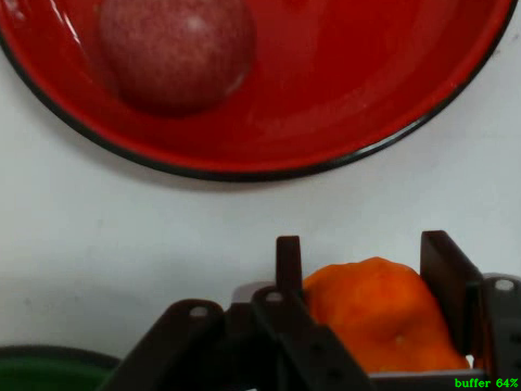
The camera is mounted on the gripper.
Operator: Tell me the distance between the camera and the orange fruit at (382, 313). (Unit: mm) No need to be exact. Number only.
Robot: 167
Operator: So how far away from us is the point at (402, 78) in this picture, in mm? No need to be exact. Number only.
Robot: 285
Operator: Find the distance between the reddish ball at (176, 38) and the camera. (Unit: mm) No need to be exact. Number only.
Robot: 247
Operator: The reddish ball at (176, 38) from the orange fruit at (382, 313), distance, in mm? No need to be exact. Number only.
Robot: 135
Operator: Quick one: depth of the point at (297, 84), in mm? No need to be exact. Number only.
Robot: 291
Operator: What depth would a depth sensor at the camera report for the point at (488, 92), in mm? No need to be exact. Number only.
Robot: 293
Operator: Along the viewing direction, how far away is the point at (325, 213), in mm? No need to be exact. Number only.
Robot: 281
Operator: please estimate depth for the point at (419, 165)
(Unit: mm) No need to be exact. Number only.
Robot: 285
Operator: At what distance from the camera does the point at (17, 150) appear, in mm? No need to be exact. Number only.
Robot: 293
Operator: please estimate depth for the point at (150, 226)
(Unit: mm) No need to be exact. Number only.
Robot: 283
